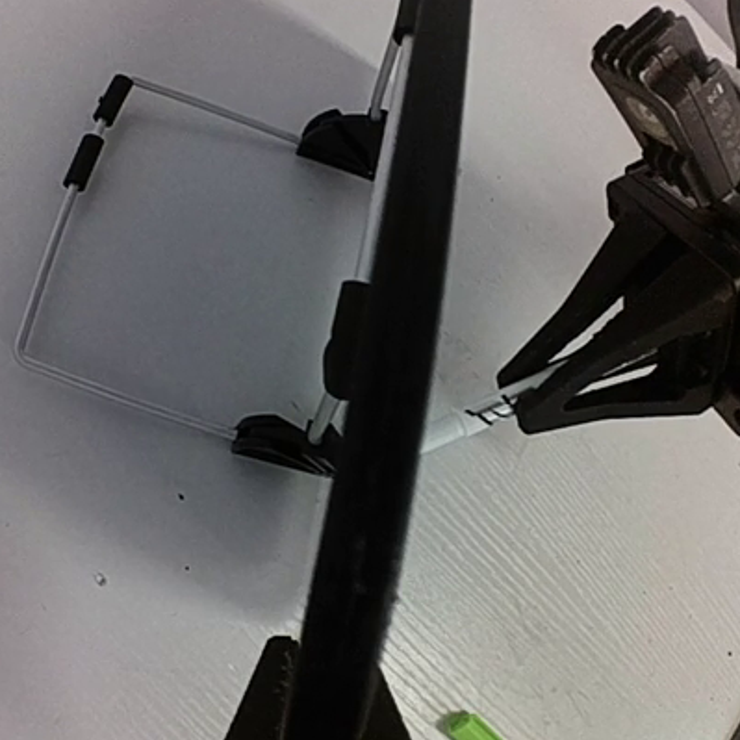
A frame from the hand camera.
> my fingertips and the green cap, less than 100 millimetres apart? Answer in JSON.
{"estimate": false}
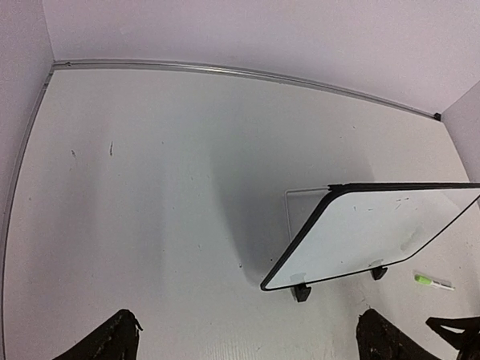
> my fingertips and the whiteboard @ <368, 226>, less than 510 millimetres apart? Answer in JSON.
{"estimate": true}
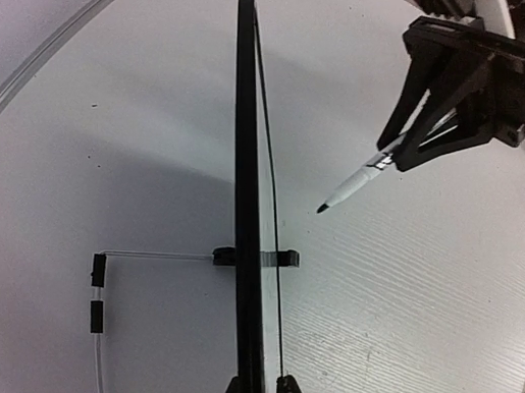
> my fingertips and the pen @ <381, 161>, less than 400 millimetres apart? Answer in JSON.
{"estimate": true}
